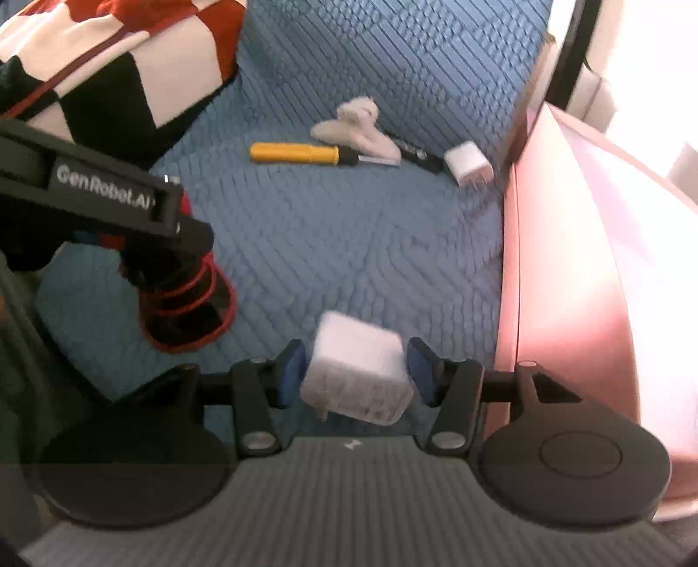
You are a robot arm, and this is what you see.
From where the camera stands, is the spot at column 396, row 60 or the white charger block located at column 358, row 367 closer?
white charger block located at column 358, row 367
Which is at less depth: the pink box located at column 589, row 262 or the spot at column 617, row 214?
pink box located at column 589, row 262
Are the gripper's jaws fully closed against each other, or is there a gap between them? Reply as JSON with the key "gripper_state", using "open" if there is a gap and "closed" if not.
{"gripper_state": "open"}
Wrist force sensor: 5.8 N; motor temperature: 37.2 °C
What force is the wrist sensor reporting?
The wrist force sensor is reporting 5.8 N.
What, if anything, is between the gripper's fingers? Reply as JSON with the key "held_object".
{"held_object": "small white block"}
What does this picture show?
A wrist or hand-held gripper camera looks down at a blue textured surface with a few small items scattered on it, a striped and checked cloth at the upper left and a large pink container on the right.
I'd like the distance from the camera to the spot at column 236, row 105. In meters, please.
0.352
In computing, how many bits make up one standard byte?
Eight bits
